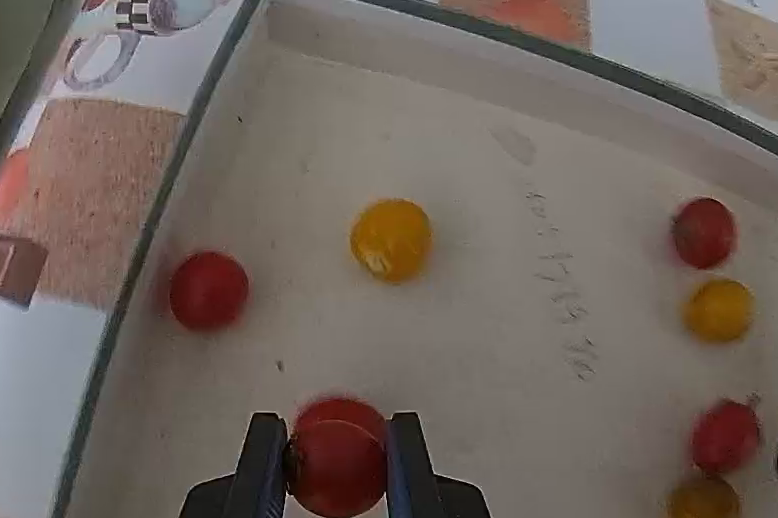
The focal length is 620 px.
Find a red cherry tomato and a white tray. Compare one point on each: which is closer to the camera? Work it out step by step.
Red cherry tomato: pixel (210, 287), depth ≈ 15.4 cm
White tray: pixel (343, 97), depth ≈ 19.1 cm
Comparison: 15.4 < 19.1
Answer: red cherry tomato
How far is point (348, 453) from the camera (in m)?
0.112
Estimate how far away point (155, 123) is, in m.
0.183
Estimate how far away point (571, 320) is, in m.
0.173
